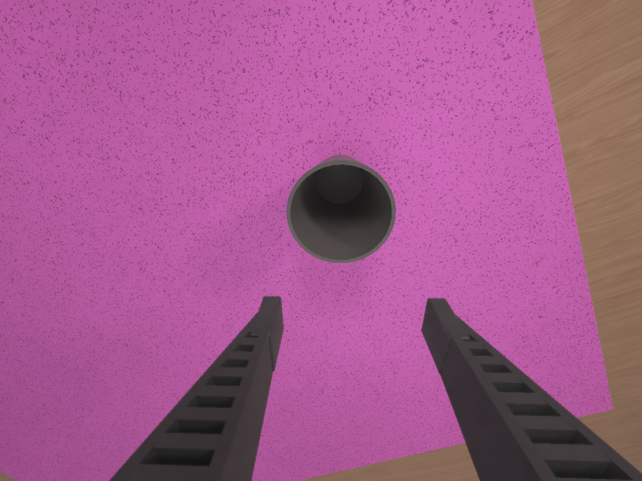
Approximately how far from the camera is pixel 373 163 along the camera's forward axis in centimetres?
29.3

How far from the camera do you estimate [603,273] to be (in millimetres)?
1045

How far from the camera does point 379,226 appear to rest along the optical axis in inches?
8.75

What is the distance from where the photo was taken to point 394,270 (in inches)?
13.74

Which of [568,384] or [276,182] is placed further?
[568,384]

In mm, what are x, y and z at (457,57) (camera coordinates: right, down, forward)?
(125, -168, 248)

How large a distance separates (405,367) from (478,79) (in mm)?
388

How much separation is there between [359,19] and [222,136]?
0.171 metres

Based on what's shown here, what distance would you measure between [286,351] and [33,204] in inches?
15.12

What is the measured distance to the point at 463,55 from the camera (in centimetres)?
24.8

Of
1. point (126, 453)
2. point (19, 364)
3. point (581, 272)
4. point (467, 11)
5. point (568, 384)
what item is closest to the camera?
point (467, 11)

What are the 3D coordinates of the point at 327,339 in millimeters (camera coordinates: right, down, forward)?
(10, 148, 408)

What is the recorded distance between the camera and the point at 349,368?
432 millimetres

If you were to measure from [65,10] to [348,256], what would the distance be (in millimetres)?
344

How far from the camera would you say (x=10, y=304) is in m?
0.415

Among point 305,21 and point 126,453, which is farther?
point 126,453

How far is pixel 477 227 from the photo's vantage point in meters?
0.318
